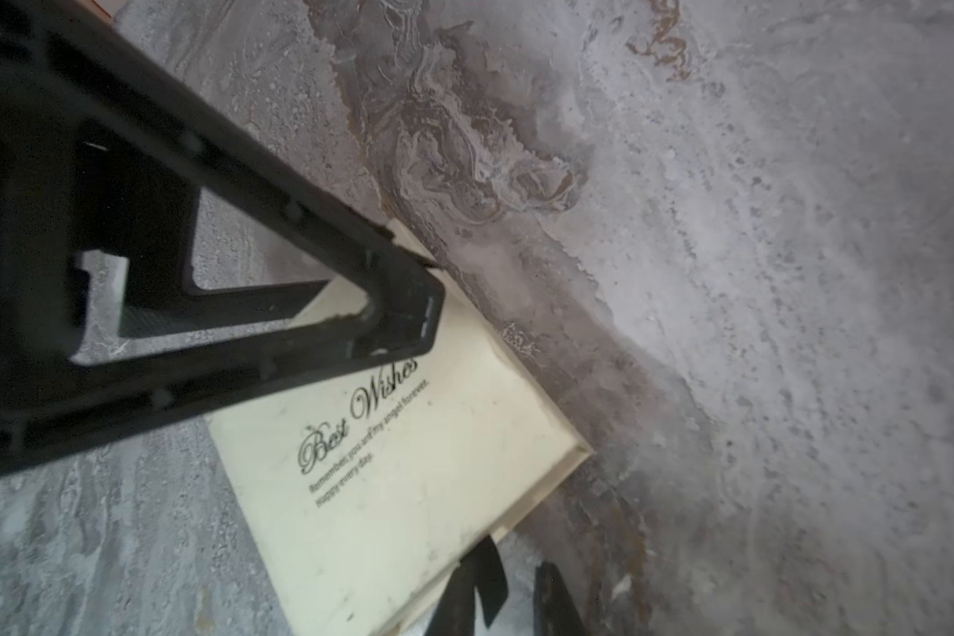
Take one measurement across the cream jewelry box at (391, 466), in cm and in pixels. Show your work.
Actual size ≈ 8.6 cm
Opposite edges: (260, 555), (530, 374)
Size in pixels = √((530 - 260)² + (555 - 374)²) = 325 px
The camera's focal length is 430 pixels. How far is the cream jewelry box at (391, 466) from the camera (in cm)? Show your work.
Depth = focal length × actual size / size in pixels = 430 × 8.6 / 325 = 11.4 cm
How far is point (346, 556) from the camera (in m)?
0.108
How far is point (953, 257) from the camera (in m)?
0.111
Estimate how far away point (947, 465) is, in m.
0.100
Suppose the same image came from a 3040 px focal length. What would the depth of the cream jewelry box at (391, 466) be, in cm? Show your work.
Depth = focal length × actual size / size in pixels = 3040 × 8.6 / 325 = 80.4 cm
